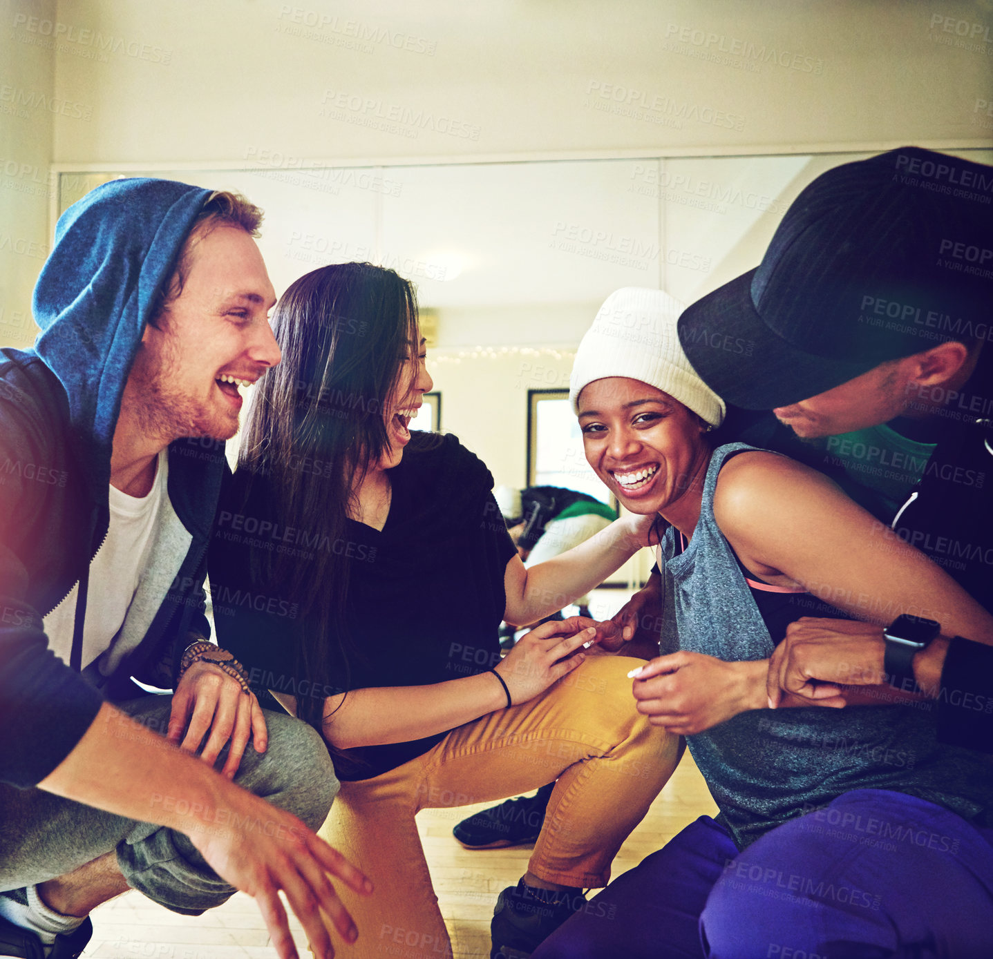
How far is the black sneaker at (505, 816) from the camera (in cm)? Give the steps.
Opposite edges: (453, 833), (550, 795)
Physical span parallel to the image plane ≈ 20.2 cm
Span in the image = √((550 - 453)² + (833 - 795)²) = 104 px
Focal length ≈ 720 px
Distance = focal length · physical span / span in the image = 720 · 20.2 / 104 = 139.8 cm
